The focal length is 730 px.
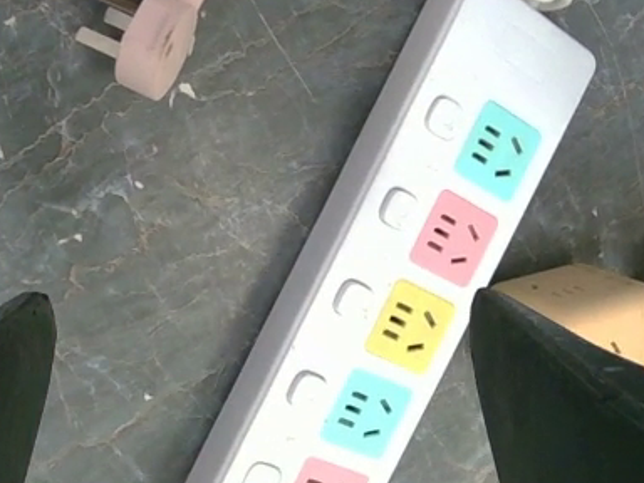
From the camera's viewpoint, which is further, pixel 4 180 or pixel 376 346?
pixel 376 346

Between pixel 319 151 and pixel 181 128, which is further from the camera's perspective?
pixel 319 151

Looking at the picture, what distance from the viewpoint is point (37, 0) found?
257 millimetres

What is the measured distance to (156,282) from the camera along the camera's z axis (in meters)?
0.297

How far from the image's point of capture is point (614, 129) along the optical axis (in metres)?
0.380

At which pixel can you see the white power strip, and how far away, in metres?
(384, 297), 0.307 metres

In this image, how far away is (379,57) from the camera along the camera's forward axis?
318 millimetres

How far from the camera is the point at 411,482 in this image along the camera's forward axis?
1.220ft

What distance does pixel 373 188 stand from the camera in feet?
0.969

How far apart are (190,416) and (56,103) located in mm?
144

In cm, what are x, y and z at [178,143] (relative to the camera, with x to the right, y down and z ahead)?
(-5.8, -4.0, 28.9)

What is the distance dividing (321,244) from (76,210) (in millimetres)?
100

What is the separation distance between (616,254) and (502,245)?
105mm

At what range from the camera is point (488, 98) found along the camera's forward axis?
308 millimetres

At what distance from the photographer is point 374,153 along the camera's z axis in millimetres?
298

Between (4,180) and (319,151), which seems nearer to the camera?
(4,180)

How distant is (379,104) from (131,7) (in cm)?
11.0

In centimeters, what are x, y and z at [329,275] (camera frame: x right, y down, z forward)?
(0.2, 1.4, 29.5)
